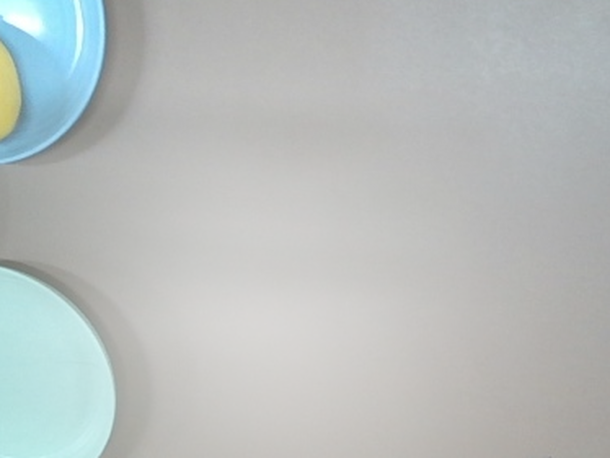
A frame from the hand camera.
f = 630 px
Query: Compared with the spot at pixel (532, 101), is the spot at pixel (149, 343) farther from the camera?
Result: yes
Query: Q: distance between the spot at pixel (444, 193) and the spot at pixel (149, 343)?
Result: 25.7 centimetres
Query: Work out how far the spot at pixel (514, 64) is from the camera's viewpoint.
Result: 41.2 centimetres
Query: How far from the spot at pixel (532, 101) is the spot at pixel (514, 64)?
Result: 2.8 centimetres
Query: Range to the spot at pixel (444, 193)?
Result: 43.9 centimetres
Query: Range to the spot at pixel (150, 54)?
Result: 46.0 centimetres
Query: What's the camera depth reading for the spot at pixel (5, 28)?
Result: 46.9 centimetres
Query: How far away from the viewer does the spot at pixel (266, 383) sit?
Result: 49.7 centimetres
